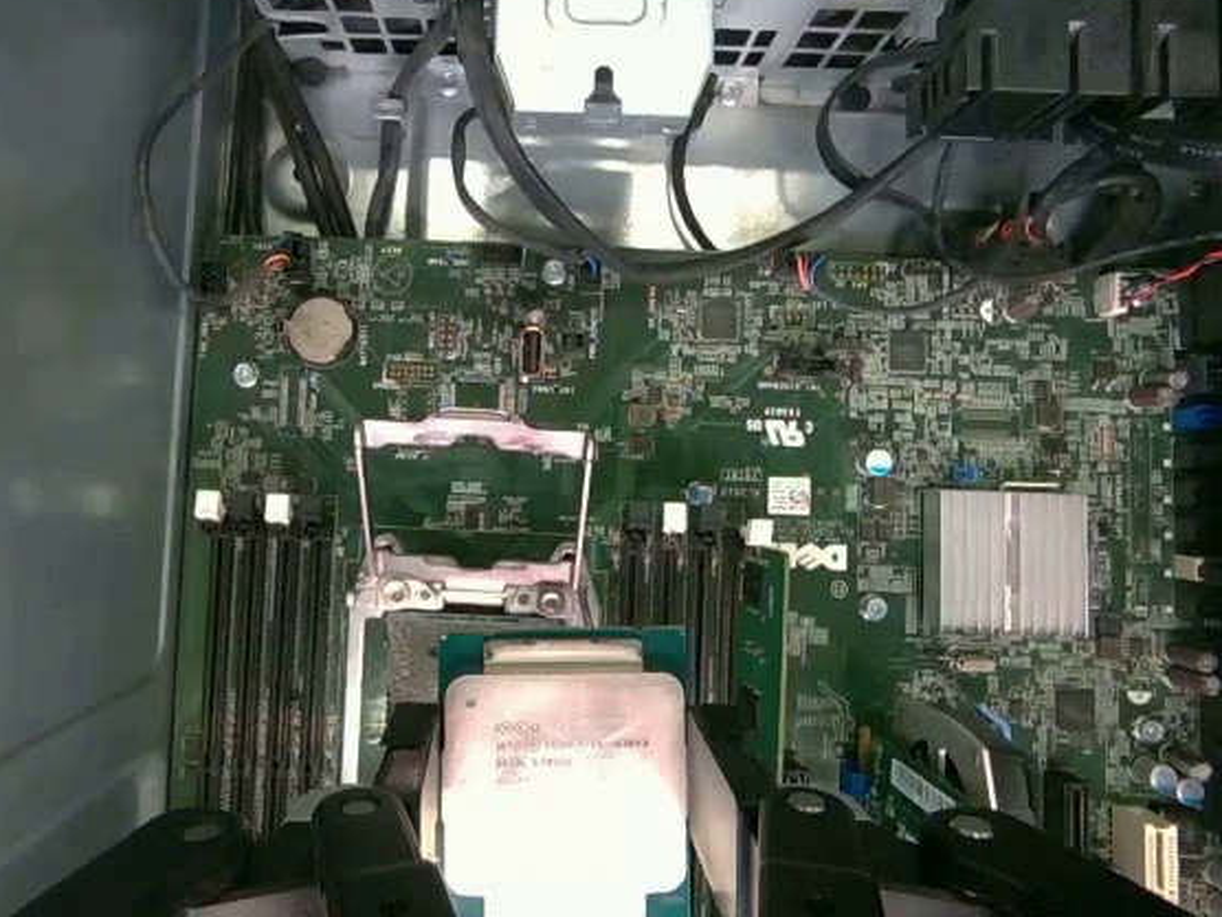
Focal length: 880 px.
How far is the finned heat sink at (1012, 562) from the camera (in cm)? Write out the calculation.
True size: about 4.7 cm
Opposite edges: (924, 562), (1089, 562)
Size in pixels = 1089 - 924 = 165 px
Distance = focal length * true size / size in pixels = 880 * 4.7 / 165 = 25.1 cm
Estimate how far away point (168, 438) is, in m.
0.260
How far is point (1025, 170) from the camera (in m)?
0.257
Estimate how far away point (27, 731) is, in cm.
19.1
